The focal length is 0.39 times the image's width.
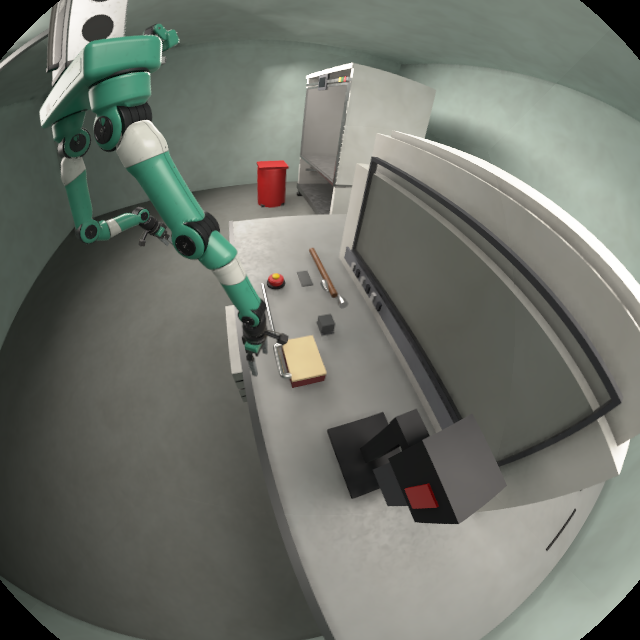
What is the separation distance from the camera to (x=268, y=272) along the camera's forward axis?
134.2 centimetres

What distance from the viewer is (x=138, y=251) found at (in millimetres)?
2621

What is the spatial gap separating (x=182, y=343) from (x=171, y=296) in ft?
2.084

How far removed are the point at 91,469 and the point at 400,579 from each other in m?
1.988

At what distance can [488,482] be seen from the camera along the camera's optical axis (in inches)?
11.92

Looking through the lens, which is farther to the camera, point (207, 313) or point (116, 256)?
point (116, 256)

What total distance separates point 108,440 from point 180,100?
4941 mm

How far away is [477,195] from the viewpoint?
0.553 meters

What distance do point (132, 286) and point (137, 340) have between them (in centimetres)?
83.6

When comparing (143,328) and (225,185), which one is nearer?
(143,328)

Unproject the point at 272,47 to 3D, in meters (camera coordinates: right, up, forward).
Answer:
(-0.810, 4.648, 2.325)

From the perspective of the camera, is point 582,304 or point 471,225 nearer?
point 582,304

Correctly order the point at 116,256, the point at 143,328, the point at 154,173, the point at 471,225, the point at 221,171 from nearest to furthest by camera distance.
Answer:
the point at 154,173, the point at 471,225, the point at 143,328, the point at 116,256, the point at 221,171

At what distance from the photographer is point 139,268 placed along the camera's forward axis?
7.870 ft

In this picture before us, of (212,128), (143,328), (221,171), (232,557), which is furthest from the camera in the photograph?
(221,171)

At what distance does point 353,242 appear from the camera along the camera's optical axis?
1.241 meters

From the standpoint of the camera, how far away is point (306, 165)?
3674mm

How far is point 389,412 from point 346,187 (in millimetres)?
2548

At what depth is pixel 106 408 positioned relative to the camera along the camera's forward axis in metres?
1.334

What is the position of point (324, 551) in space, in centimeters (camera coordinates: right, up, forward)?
(1.4, -71.5, 53.1)

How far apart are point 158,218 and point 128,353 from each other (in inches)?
106.07

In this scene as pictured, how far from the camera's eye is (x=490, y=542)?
50.6 cm

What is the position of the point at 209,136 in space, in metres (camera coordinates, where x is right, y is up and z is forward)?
(-2.008, 3.335, 3.339)
